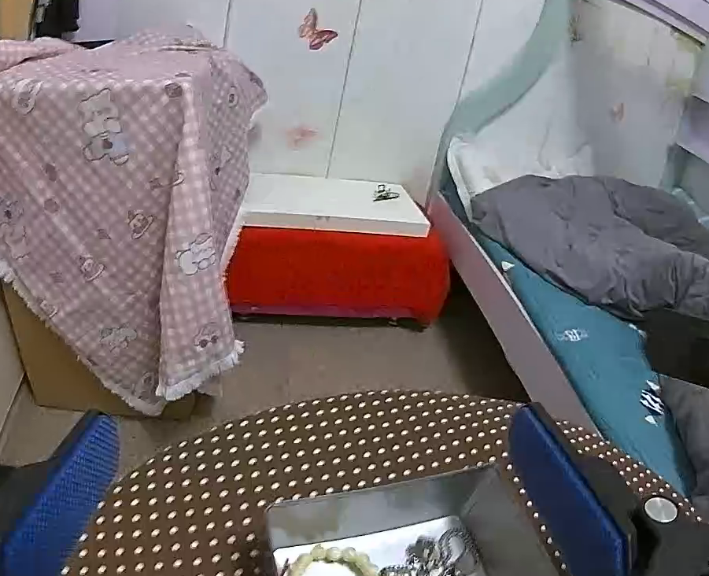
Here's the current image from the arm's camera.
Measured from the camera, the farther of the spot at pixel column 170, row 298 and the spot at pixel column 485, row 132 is the spot at pixel column 485, row 132.
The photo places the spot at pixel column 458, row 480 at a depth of 10.6 inches.
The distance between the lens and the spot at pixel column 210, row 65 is 36.3 inches.
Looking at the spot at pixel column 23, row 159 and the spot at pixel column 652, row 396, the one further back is the spot at pixel column 652, row 396.
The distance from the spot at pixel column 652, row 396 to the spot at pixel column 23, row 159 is 52.7 inches.
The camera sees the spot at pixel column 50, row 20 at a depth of 36.1 inches.
